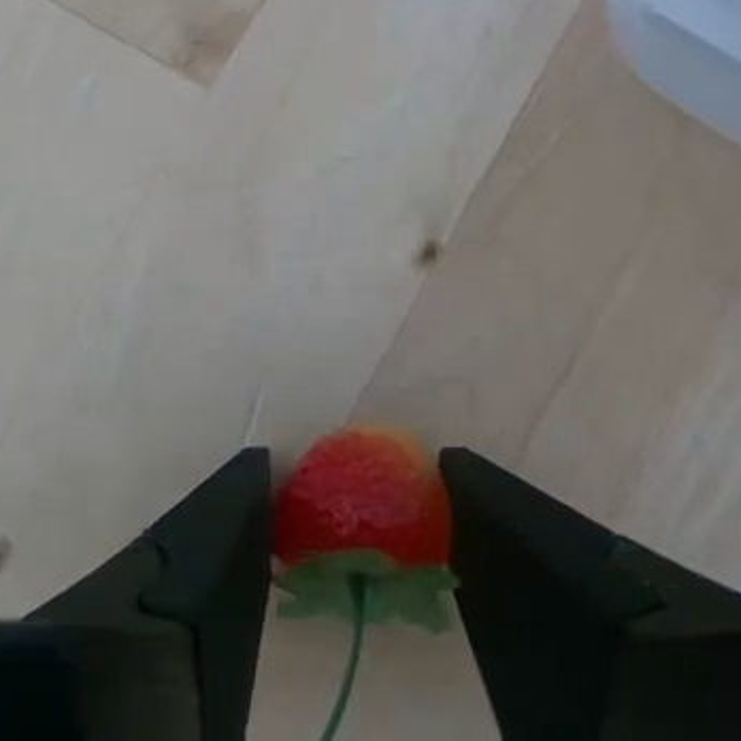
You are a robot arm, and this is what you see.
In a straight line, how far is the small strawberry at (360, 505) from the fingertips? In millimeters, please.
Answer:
20
